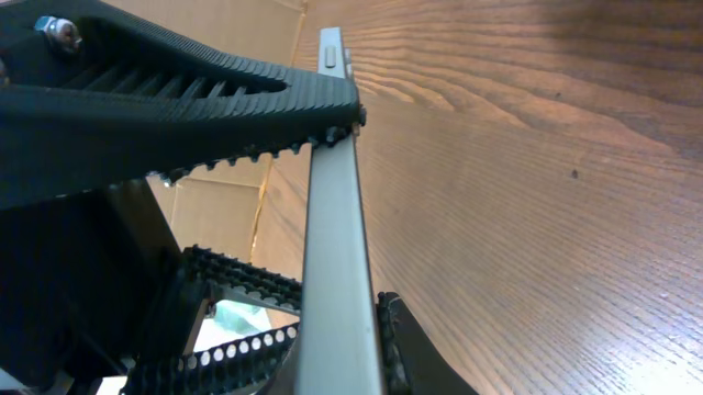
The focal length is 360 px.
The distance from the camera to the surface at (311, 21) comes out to 0.662 metres.
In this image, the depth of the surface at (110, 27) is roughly 0.078 metres.
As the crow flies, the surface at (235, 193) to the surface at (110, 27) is 0.741 metres.
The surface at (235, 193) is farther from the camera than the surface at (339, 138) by 0.719 metres.
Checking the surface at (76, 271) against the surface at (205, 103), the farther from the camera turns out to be the surface at (76, 271).
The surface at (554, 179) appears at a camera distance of 0.222 metres.
